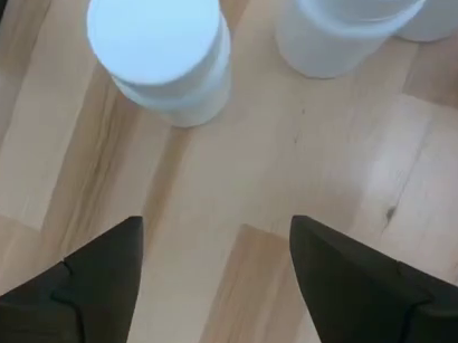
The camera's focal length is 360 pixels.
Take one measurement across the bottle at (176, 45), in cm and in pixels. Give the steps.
Physical span ≈ 4.1 cm
Endpoints: (91, 45), (230, 45)
Span in the image = 230 - 91 = 139 px
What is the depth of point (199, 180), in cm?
16.2
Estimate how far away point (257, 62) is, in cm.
15.9
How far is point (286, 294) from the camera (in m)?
0.157
